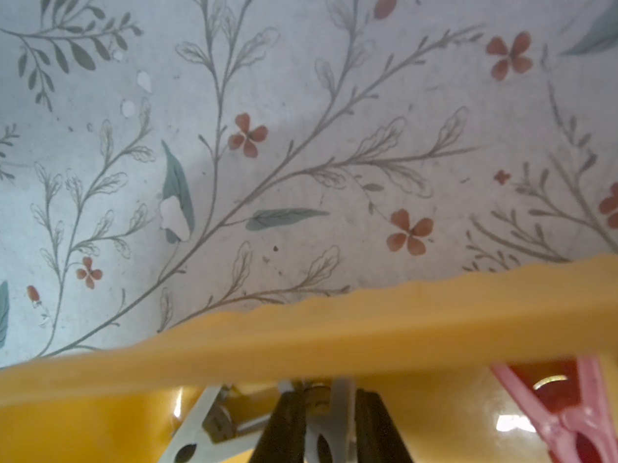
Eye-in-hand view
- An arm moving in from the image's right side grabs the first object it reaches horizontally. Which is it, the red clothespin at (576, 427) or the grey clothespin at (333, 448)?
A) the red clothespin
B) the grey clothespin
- A) the red clothespin
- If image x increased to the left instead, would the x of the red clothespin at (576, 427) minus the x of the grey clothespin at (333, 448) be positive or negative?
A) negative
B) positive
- A) negative
